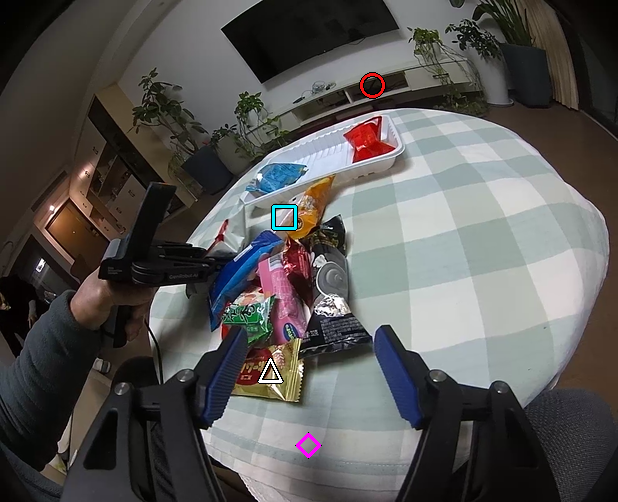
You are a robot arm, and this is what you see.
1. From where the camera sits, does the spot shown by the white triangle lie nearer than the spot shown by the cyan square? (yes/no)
Yes
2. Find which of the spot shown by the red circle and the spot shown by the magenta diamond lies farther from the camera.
The spot shown by the red circle
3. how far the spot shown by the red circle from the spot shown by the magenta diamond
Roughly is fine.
About 92 in
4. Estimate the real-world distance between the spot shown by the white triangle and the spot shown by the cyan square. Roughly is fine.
About 8 in
